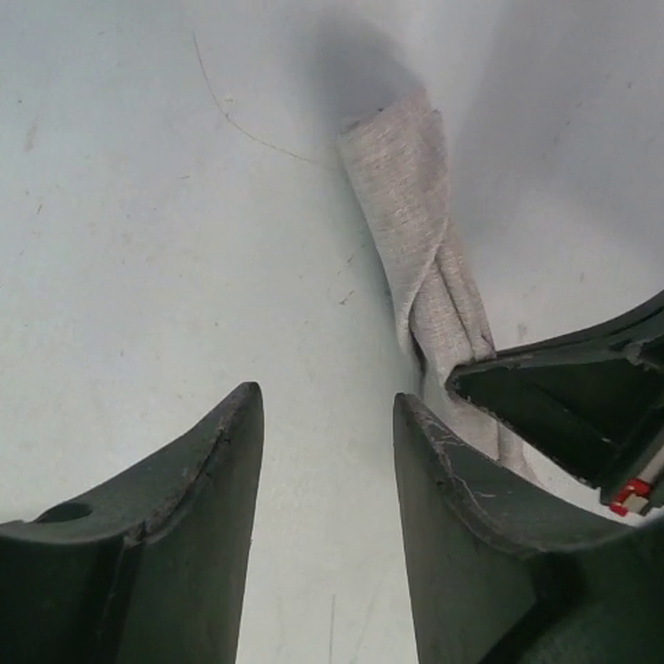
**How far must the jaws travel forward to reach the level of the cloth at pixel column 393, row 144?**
16 cm.

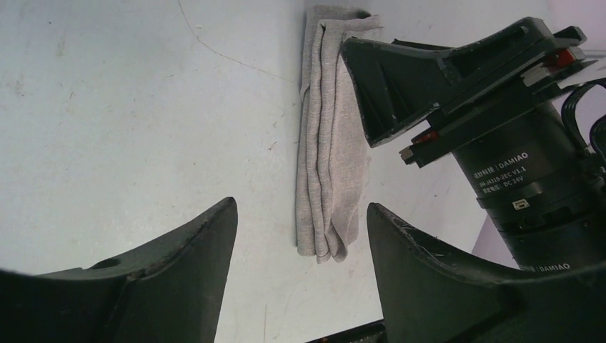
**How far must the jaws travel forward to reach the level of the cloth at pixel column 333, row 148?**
13 cm.

